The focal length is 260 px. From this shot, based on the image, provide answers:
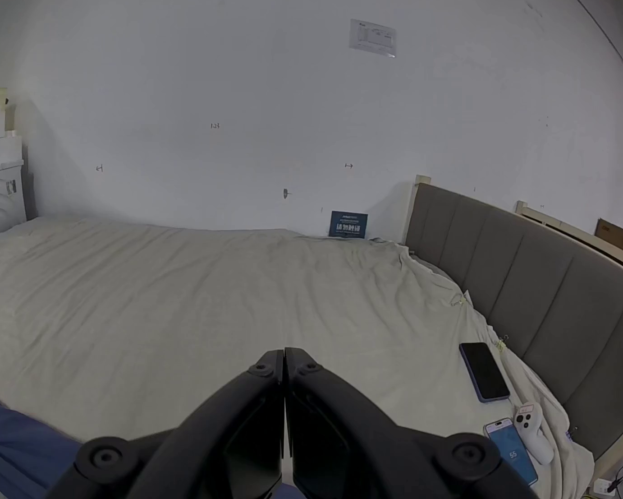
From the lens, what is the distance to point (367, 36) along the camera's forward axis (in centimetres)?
88.9

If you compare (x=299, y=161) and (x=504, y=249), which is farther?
(x=299, y=161)

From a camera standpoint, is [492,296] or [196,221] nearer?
[492,296]

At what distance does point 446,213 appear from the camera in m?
0.84

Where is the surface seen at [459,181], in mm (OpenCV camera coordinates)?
(790, -349, 1193)

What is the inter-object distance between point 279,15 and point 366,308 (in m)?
1.23

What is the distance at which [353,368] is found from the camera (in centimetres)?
45.1

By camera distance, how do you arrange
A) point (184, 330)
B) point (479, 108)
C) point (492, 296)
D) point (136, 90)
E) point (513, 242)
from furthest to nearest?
point (479, 108), point (136, 90), point (492, 296), point (513, 242), point (184, 330)

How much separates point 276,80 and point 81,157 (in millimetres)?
1095

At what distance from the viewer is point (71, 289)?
46.9 centimetres

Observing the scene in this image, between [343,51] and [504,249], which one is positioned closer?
[504,249]

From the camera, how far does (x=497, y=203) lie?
1261mm

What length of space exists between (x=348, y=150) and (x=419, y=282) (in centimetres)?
65.8

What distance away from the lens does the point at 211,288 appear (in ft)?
2.08

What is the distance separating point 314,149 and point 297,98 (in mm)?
241

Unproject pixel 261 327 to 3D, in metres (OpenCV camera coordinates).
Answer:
(-0.105, 0.168, 0.529)

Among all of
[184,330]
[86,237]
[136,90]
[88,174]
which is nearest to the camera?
[184,330]

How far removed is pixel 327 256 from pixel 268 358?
2.768 ft

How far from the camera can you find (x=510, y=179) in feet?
3.97

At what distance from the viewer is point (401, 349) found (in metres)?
0.50

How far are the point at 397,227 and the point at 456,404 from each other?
979 mm

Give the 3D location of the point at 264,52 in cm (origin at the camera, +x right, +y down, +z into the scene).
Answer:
(-18.7, -85.5, 88.1)

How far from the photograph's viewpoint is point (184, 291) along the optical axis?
23.52 inches
